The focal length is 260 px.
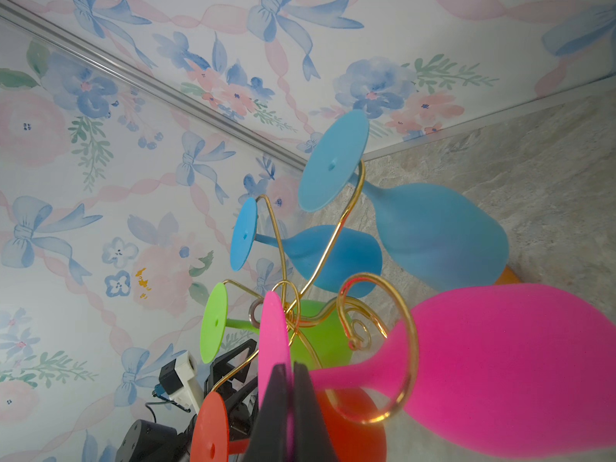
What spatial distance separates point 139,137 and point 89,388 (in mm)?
590

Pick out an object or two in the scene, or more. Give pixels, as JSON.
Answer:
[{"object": "pink wine glass", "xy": [519, 368]}]

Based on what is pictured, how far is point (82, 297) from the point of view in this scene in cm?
56.5

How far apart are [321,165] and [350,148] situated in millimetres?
31

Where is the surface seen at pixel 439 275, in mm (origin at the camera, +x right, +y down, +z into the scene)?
(111, 35, 229)

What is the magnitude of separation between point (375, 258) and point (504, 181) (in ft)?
0.829

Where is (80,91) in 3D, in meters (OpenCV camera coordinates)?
(-0.535, -0.308, 0.570)

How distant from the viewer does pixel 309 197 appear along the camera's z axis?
0.194 meters

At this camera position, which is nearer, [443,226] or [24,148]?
[443,226]

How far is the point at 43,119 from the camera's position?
0.531 meters

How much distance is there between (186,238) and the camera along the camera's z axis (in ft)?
2.284

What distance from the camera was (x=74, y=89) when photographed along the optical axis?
56.3 centimetres

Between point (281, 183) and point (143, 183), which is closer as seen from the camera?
point (143, 183)

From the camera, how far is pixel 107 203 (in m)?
0.593

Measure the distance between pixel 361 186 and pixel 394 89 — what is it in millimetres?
401

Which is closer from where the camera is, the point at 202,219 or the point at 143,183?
the point at 143,183

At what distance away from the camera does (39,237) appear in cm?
52.1

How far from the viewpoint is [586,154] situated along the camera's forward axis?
0.346 metres
